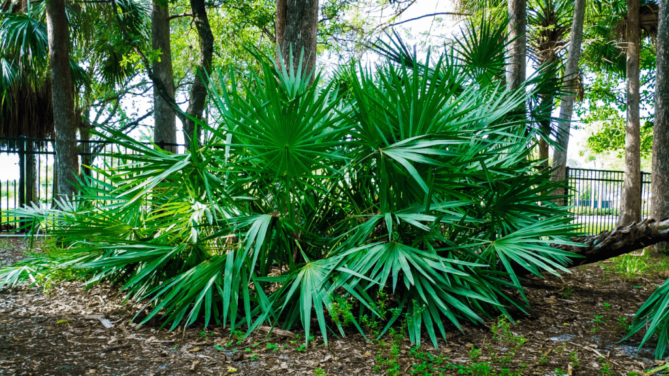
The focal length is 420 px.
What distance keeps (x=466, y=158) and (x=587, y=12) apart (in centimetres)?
900

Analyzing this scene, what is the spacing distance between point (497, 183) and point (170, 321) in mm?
2822

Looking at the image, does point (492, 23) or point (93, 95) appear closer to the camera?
point (492, 23)

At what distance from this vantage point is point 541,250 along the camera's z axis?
2865 millimetres

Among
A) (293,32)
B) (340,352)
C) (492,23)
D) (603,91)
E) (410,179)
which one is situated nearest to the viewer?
(340,352)

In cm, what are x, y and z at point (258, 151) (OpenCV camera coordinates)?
(-53, -25, 292)

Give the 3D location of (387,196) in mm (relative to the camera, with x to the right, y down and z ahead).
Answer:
(364, 57, 2904)

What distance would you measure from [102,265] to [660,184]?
6.88m

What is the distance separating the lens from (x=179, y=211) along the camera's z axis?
3.24 m

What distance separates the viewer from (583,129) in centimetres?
1736

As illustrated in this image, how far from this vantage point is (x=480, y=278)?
2.96 meters

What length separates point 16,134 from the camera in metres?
9.81

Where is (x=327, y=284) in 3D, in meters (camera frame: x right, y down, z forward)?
(-0.05, 0.65, 2.85)

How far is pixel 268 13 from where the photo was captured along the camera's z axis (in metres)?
10.3

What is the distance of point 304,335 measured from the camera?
109 inches

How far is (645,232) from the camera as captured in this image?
3305 millimetres

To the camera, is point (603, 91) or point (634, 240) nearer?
point (634, 240)

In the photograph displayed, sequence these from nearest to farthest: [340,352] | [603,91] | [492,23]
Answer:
[340,352], [492,23], [603,91]

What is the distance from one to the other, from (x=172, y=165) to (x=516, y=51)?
5595mm

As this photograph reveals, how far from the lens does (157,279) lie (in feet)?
10.3

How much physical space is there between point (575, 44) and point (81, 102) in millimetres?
10594

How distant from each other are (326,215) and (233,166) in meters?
0.87
